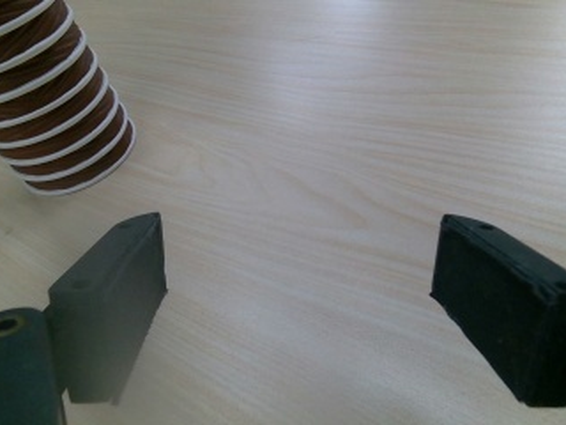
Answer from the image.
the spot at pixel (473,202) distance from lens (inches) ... 8
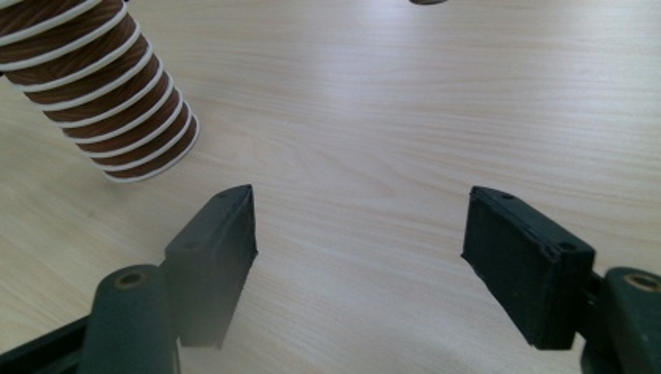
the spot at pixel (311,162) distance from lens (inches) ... 9
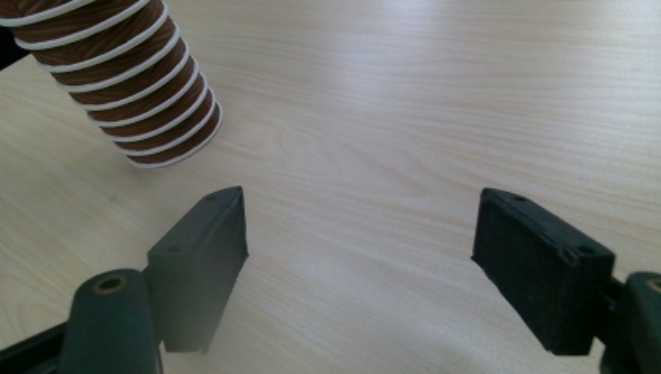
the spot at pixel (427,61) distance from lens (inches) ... 11
